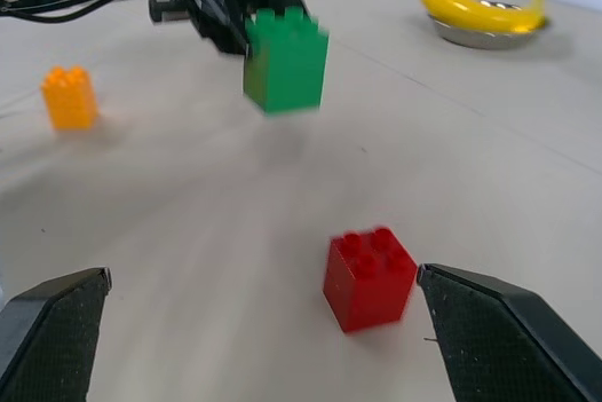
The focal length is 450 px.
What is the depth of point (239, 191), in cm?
32.3
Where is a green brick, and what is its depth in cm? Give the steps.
Location: (286, 64)
Edges: (283, 111), (288, 8)
Span in pixels = √((288 - 283)² + (111 - 8)²) = 103 px
Real span ≈ 6.2 cm
Depth = focal length × real span / span in pixels = 450 × 6.2 / 103 = 27.1 cm
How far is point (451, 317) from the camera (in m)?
0.091
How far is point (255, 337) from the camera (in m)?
0.230
